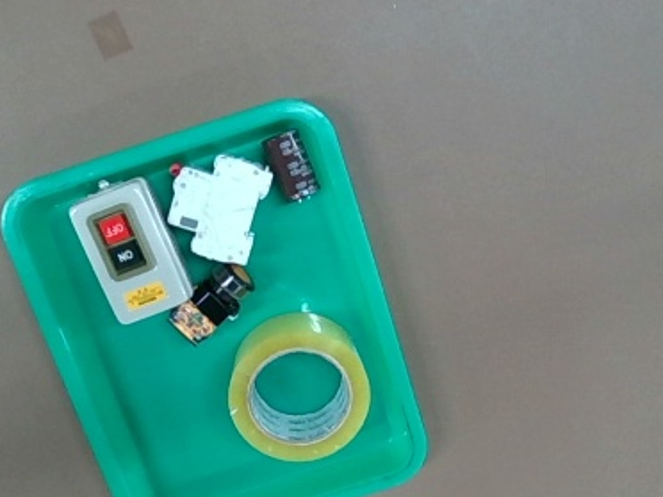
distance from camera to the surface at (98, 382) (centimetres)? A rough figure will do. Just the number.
55
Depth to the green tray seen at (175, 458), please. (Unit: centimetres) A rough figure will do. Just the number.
59
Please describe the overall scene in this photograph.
A green tray rests on a plain brownish-grey surface, seen from above. It holds a roll of clear yellowish tape, a grey switch box with red and black buttons, a white device resembling a circuit breaker, a dark cylindrical component, and a small black part with an orange-toned face. A small brown square patch is visible on the surface outside the tray.
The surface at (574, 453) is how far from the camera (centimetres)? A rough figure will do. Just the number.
63
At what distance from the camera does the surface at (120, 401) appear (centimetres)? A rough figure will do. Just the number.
57
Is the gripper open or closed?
No gripper is visible.
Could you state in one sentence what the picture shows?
The picture shows a green tray containing several electrical components and a roll of clear yellowish tape.
